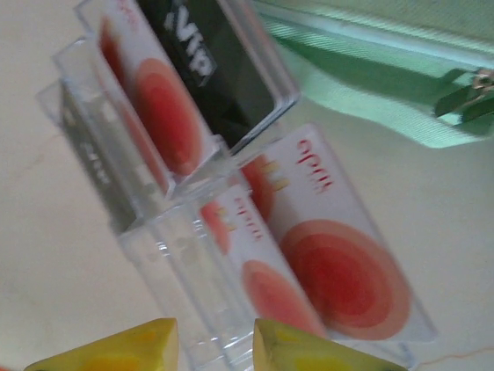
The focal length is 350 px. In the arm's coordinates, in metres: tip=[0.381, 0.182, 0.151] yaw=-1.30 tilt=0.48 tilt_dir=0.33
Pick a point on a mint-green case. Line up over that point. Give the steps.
Mint-green case: at (404, 65)
Spot straight below the gripper: (221, 265)
Gap right in the image ≈ 0.083 m
Gap up in the image ≈ 0.100 m
Image right, in the arm's axes = (cos(yaw), sin(yaw)) = (cos(-1.30), sin(-1.30)) = (0.267, -0.964)
Image up, in the arm's axes = (-sin(yaw), cos(yaw)) = (0.964, 0.267)
Move = gap right * image right + gap up * image up = 0.083 * (0.267, -0.964) + 0.100 * (0.964, 0.267) = (0.119, -0.053) m
Target = tip + move = (0.381, 0.182) + (0.119, -0.053) = (0.500, 0.129) m
Length of the move = sqrt(0.119^2 + (-0.053)^2) = 0.130 m
Lined up before moving (within 0.02 m)? 0.130 >= 0.02, so no
